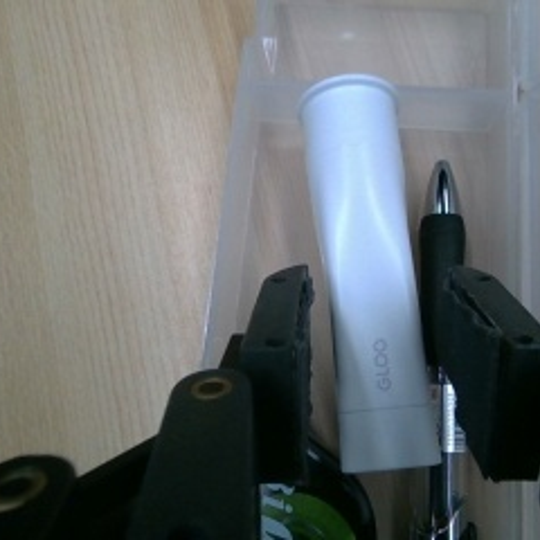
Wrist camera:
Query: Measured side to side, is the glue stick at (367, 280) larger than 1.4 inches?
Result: no
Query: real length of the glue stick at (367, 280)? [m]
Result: 0.092 metres
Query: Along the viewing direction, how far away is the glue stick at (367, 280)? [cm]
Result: 9.8 centimetres
